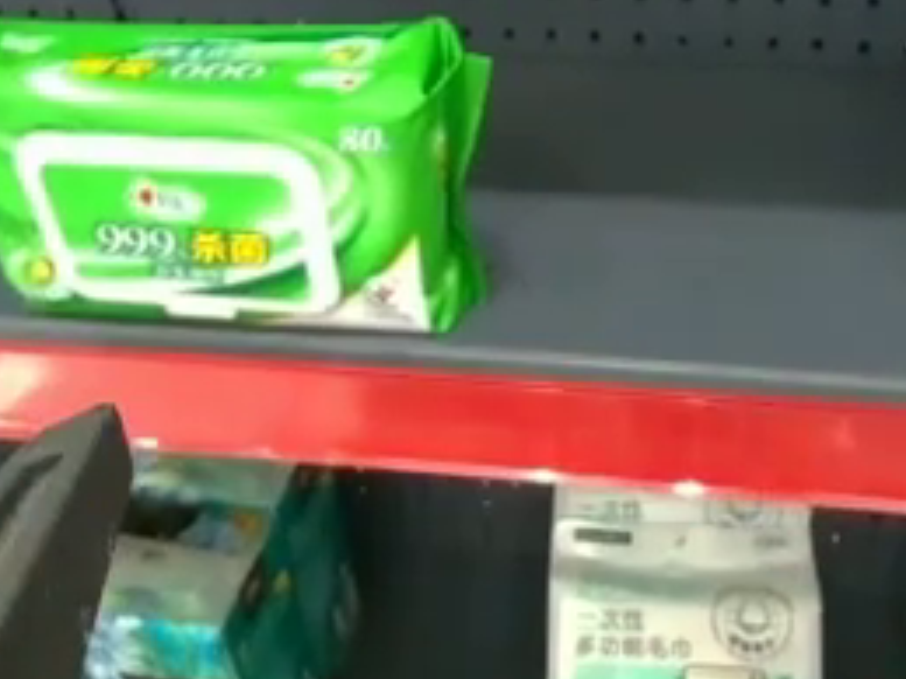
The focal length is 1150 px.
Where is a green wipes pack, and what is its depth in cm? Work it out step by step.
Location: (218, 169)
Endpoints: (195, 26), (195, 316)
Size in pixels = 316 - 26 = 290 px
Actual size: about 10.8 cm
Distance from the camera = focal length * actual size / size in pixels = 1150 * 10.8 / 290 = 42.8 cm
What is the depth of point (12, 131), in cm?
41.8
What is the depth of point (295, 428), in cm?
45.9
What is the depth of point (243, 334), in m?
0.46
